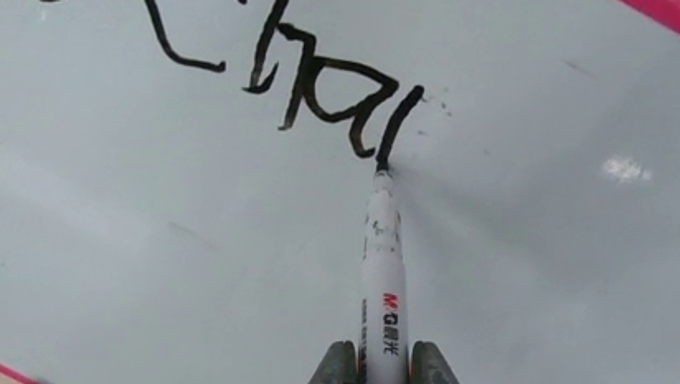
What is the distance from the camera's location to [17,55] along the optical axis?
0.209 m

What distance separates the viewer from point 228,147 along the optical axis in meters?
0.199

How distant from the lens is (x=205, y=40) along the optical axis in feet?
0.594

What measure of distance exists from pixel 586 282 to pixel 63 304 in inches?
7.79

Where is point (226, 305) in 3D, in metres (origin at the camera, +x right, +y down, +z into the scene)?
(-0.038, 0.039, 0.243)

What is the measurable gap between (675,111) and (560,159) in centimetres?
2.7

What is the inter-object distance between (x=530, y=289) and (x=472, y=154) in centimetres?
4.4

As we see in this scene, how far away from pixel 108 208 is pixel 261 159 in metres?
0.066

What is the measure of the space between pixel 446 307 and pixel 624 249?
0.183 ft

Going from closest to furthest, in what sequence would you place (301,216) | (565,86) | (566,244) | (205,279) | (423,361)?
(423,361) < (565,86) < (566,244) < (301,216) < (205,279)

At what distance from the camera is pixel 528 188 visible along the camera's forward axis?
0.170m

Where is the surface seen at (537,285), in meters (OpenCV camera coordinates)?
(0.053, 0.025, 0.186)

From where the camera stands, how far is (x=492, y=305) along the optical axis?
197 millimetres

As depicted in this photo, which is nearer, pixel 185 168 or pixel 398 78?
pixel 398 78

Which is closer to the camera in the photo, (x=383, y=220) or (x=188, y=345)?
(x=383, y=220)

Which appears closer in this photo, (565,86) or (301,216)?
(565,86)

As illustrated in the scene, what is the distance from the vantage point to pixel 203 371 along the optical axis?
10.80 inches

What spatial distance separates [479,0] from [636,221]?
2.51 inches

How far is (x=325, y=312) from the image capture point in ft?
0.741

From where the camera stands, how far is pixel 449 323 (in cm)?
20.8

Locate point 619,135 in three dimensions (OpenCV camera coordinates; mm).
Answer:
(62, -12, 153)

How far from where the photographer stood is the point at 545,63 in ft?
0.494

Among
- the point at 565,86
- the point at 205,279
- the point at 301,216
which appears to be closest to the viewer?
the point at 565,86
